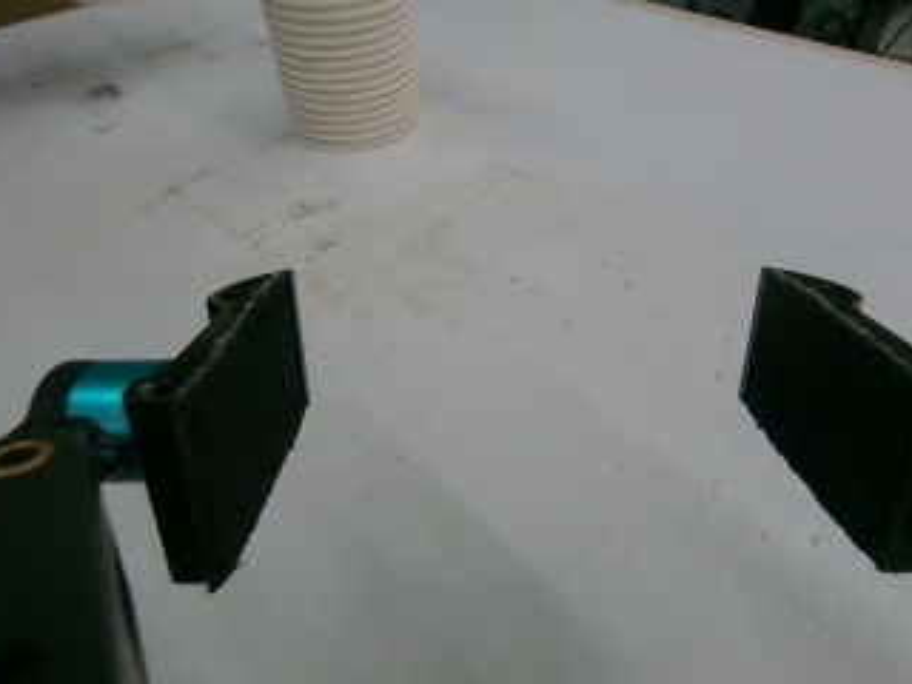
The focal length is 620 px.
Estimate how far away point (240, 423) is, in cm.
8.6
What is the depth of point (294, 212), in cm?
28.5
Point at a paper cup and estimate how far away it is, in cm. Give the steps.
Pixel: (340, 38)
Edge pixels: (280, 74), (414, 74)
Apparent size = 414 - 280 = 134 px
True size: about 6.7 cm
Distance = focal length * true size / apparent size = 620 * 6.7 / 134 = 31.0 cm
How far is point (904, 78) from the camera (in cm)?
36.5
